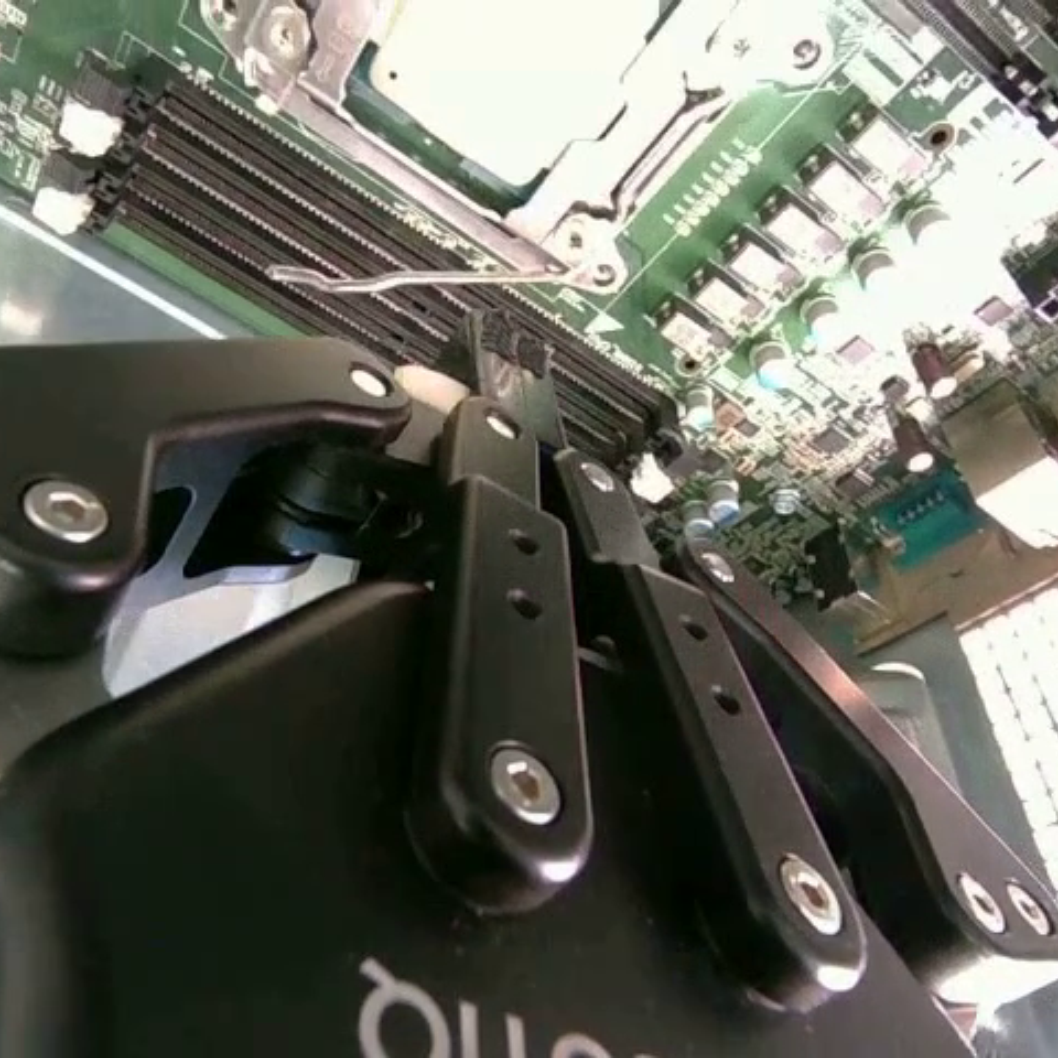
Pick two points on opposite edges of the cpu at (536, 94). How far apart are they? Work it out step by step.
Physical span ≈ 4.6 cm
Edges: (382, 94), (622, 94)
Span in pixels = 622 - 382 = 240 px
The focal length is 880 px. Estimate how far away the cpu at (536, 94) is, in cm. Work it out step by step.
Distance from the camera = focal length * physical span / span in pixels = 880 * 4.6 / 240 = 16.9 cm
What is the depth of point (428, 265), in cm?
20.1
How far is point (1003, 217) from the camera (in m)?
0.178
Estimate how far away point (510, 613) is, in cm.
8.7
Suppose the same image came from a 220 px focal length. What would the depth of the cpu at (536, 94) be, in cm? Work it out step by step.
Distance from the camera = focal length * physical span / span in pixels = 220 * 4.6 / 240 = 4.2 cm
